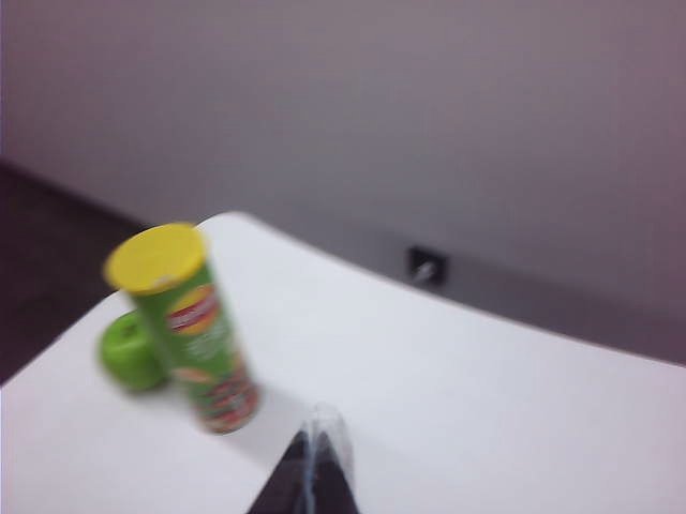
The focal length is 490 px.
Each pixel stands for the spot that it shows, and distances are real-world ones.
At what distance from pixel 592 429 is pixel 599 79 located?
472 millimetres

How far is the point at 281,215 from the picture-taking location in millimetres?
1290

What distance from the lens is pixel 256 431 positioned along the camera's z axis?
1.569 ft

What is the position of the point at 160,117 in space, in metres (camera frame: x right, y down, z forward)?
(-0.506, -0.370, 1.311)

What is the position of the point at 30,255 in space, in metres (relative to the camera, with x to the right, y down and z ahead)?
(-1.257, 0.000, 1.932)

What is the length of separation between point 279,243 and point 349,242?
0.527 meters

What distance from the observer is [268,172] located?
120.5 centimetres

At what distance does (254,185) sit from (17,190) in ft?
5.463

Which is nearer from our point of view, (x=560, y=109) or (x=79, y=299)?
(x=560, y=109)

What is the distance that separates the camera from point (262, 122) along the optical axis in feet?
3.618

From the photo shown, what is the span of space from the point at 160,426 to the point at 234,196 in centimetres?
93.9

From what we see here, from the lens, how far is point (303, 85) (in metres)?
0.963

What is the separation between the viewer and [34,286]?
1796 millimetres

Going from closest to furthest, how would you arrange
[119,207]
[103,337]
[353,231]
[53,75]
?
[103,337]
[353,231]
[53,75]
[119,207]

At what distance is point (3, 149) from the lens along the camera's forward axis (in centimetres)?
213.3

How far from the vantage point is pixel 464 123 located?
0.825 meters

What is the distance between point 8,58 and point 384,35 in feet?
4.663

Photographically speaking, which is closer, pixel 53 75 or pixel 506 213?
pixel 506 213

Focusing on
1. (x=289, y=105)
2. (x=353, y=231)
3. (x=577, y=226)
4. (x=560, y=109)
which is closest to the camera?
(x=560, y=109)

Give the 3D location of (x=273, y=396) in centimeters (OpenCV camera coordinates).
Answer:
(-7.8, 14.7, 50.6)

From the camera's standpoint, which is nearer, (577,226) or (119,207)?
(577,226)

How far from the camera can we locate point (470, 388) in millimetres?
493

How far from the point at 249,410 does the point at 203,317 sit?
14.8cm
